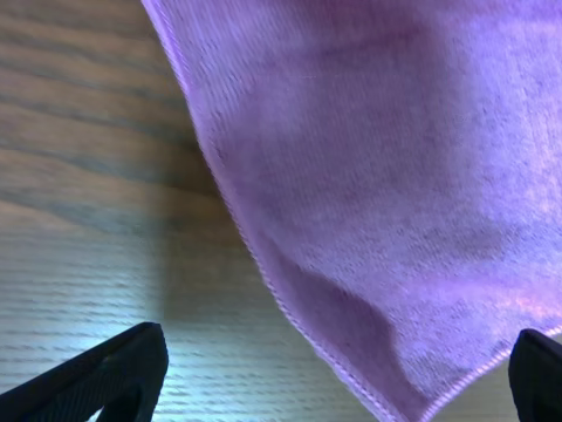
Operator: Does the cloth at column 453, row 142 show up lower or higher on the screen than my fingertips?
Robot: higher
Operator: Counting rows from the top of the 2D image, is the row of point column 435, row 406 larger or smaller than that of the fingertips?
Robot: larger
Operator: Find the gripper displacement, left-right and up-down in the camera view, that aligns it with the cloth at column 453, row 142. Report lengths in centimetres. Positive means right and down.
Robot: [+5.3, -2.6]
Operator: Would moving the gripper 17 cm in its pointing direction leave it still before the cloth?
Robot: nope
